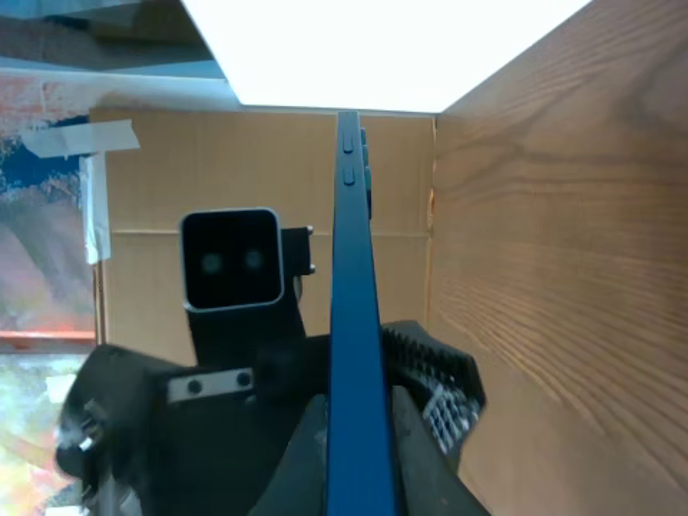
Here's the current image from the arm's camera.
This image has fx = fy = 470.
**What is the distance between the spot at pixel 80,145 and the spot at pixel 426,366, measured point to point?
(1) 51.6 centimetres
(2) 82.8 centimetres**
2

**Depth estimate for the spot at pixel 662,407, please.
(1) 6.6 centimetres
(2) 30.3 centimetres
(3) 14.2 centimetres**
2

**please estimate depth for the spot at pixel 80,145
(1) 38.6 centimetres
(2) 18.9 centimetres
(3) 78.9 centimetres
(4) 9.2 centimetres**
3

**What is the true 3D distance from the spot at pixel 424,46 to the spot at pixel 293,204?
(1) 78.7 centimetres
(2) 37.2 centimetres**
2

**From where the camera stands, is the spot at pixel 426,366 or the spot at pixel 185,63 closer?
(1) the spot at pixel 426,366
(2) the spot at pixel 185,63**
1

**Along the viewing direction, how far away is the spot at pixel 52,118?
(1) 46.7 centimetres
(2) 78.0 centimetres
(3) 16.8 centimetres
(4) 28.0 centimetres**
2

